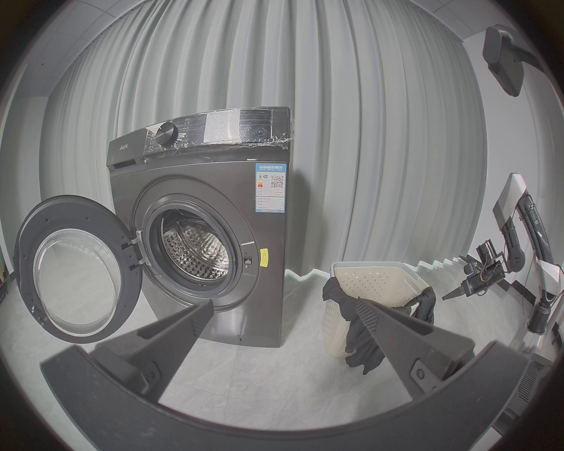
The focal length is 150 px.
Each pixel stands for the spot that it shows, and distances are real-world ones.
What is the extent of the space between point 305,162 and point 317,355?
0.97 meters

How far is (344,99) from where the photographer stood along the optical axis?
27.81 inches

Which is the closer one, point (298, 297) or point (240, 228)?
point (240, 228)

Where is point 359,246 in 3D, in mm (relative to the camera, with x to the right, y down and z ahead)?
(553, 152, 1001)

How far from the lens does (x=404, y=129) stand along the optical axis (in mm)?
704

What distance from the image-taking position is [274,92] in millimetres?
666

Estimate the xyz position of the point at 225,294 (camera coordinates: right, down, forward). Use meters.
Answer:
(-0.181, 0.227, 0.451)

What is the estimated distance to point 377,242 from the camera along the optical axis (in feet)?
3.32

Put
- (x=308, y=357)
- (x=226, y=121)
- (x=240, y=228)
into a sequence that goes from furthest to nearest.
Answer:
(x=308, y=357) > (x=240, y=228) > (x=226, y=121)

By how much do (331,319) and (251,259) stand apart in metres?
0.42

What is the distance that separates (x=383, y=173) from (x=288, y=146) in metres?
0.89

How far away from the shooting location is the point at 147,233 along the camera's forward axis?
0.39 m

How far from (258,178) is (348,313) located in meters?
0.43

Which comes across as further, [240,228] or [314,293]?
[314,293]

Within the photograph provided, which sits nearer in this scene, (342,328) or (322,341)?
(342,328)

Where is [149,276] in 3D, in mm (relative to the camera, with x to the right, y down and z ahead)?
(-507, 199, 452)

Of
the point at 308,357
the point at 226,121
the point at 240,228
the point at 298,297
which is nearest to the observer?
the point at 226,121

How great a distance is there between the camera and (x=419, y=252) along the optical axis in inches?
41.18

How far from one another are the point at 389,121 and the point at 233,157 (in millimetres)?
1014

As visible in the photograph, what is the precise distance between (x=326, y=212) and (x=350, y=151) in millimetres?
410

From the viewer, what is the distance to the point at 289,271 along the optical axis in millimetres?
1095

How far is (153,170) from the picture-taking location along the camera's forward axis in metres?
0.32

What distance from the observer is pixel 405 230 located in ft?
3.21
